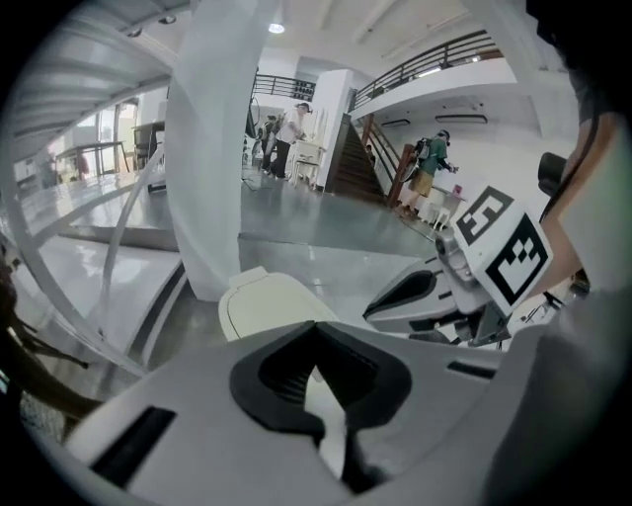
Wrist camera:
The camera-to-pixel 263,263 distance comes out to 808 mm.
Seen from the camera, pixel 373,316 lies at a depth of 153 mm.
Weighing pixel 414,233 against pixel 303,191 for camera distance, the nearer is pixel 414,233.
